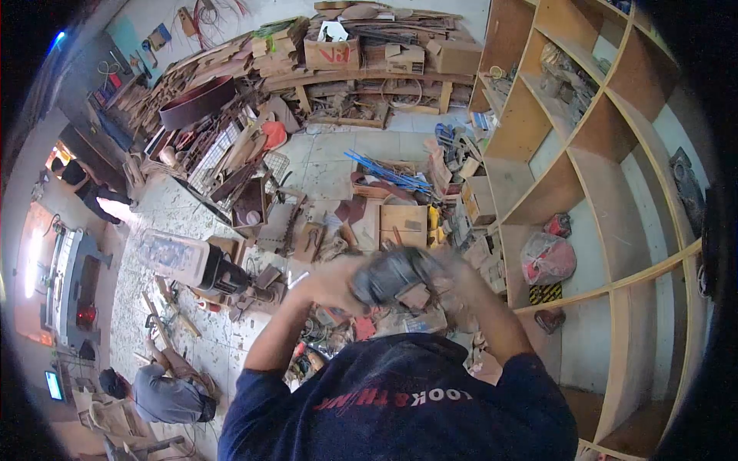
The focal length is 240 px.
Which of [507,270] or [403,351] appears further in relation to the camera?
[507,270]

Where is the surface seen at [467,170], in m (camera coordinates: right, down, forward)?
(0.608, -0.402, 1.206)

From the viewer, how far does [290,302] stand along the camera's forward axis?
0.35 meters

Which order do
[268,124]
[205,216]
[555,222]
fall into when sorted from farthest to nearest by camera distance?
[205,216], [268,124], [555,222]

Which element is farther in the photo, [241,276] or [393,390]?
[241,276]

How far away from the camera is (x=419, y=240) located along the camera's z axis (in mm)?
1463

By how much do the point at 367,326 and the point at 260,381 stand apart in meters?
1.12

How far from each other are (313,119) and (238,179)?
136.9cm

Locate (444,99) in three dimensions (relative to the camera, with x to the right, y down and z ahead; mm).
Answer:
(782, -1307, 1803)

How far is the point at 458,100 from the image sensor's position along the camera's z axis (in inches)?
78.04

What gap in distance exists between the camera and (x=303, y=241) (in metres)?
1.56

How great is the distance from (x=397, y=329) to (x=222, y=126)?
1.40m

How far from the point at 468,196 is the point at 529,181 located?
1.194 ft

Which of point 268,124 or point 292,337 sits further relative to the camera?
point 268,124

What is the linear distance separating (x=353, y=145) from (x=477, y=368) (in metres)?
1.79

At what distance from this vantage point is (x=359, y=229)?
164.4cm

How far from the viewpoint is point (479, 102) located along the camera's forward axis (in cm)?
104.4

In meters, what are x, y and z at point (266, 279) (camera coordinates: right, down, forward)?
(-0.640, 0.262, 1.507)

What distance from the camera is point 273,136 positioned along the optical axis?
103.6 cm

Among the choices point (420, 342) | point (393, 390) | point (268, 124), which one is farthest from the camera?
point (268, 124)

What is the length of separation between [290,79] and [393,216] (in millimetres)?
1523

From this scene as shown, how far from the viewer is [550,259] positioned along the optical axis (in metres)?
0.71

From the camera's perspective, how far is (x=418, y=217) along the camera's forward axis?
1.47 metres
